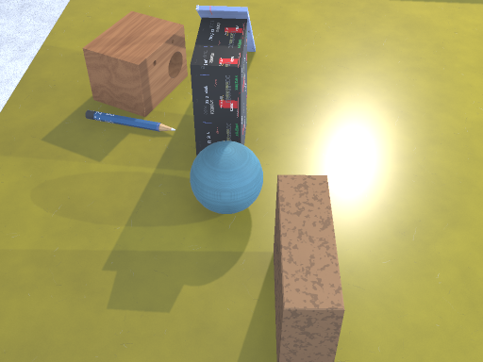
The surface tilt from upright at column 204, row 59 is 90 degrees.
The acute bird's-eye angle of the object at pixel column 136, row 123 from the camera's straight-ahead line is 74 degrees.
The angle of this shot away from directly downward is 46 degrees.
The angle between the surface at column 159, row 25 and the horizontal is 0 degrees.
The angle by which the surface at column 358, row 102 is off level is 0 degrees.
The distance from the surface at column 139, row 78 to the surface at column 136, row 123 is 5 cm.
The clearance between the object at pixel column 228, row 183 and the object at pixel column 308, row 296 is 4 cm.
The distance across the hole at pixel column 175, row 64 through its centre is 3 cm.
